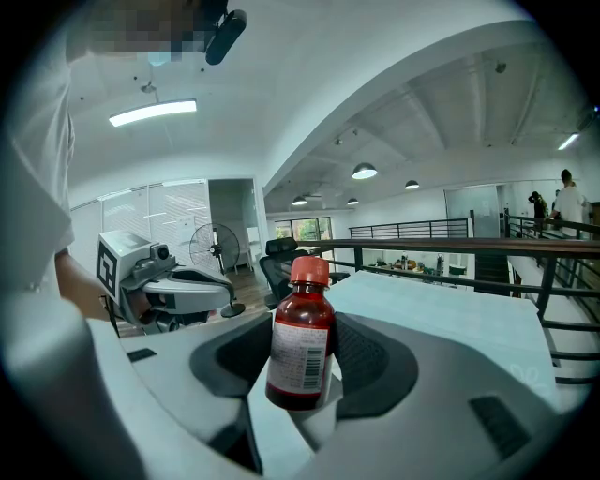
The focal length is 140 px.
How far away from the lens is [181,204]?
203.0 centimetres

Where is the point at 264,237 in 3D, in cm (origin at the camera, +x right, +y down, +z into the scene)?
(-73.5, -8.8, 280.5)

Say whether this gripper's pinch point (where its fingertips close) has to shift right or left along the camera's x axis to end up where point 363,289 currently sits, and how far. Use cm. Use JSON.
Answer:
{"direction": "right", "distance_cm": 35.1}

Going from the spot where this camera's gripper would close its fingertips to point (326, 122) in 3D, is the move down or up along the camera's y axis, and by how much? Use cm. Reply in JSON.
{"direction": "up", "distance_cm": 122.6}

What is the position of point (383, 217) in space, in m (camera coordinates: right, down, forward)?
(4.044, -1.175, 6.260)

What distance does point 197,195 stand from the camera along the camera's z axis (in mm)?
2165

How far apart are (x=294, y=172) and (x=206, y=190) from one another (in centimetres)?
377.9

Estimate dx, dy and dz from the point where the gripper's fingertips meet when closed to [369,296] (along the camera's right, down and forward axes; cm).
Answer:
(34.9, 22.0, 53.0)

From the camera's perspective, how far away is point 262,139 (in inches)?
105.46

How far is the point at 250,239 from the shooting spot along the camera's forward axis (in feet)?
11.55

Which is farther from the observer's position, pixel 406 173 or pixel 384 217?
pixel 384 217

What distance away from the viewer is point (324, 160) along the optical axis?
441.1 centimetres

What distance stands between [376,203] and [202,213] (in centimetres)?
707.9

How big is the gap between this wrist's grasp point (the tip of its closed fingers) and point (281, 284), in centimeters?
128.1

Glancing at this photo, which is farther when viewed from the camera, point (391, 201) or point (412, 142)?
point (391, 201)

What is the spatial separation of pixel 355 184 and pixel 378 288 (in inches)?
260.24

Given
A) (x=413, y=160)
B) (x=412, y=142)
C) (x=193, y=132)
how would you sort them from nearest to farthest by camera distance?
(x=193, y=132)
(x=412, y=142)
(x=413, y=160)

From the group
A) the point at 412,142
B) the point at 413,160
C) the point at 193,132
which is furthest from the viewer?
the point at 413,160

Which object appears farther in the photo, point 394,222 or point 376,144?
point 394,222

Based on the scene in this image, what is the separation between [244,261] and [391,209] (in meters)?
6.75

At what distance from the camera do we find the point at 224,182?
261.4cm

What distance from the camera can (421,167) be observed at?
156.18 inches

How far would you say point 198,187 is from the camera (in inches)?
85.29

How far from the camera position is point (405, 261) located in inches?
185.42

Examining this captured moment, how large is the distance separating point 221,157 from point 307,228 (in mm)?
4982

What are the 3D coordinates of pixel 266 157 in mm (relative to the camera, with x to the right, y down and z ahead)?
(-696, -1725, 2563)

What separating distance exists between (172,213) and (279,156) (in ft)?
6.92
